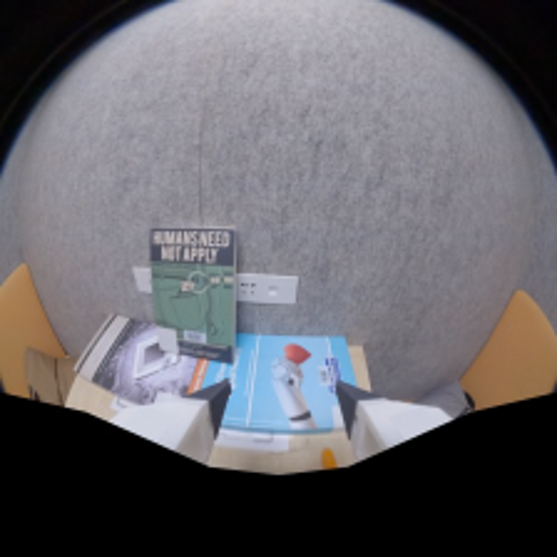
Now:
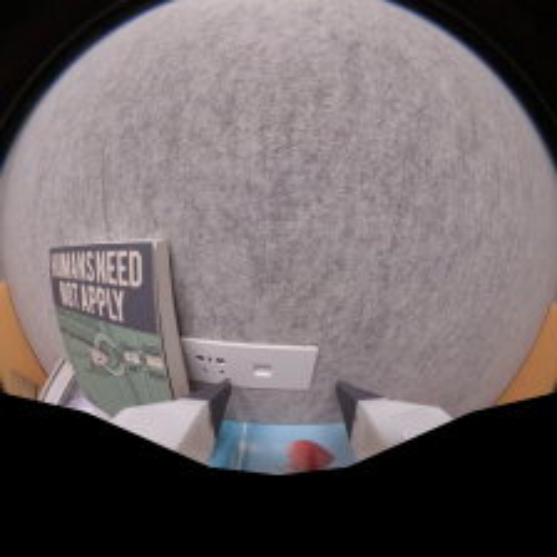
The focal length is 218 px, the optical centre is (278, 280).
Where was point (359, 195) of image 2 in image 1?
[313, 214]
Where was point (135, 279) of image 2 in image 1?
[225, 243]
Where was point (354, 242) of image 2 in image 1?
[311, 232]
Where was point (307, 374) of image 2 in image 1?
[293, 293]
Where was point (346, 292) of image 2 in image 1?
[309, 251]
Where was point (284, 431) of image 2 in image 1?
[282, 338]
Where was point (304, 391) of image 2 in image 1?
[293, 305]
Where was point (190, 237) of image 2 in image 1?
[247, 228]
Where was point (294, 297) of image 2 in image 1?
[288, 253]
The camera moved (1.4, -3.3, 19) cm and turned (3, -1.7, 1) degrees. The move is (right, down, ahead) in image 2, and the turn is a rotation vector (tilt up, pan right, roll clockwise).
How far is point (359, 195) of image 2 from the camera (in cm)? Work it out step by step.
Same point in image 1: (313, 214)
Lens distortion: too large to triangulate
Depth by eye ≈ 9.9 cm
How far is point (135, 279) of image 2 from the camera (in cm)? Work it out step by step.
Same point in image 1: (225, 243)
Lens distortion: too large to triangulate
Depth by eye ≈ 10.0 cm
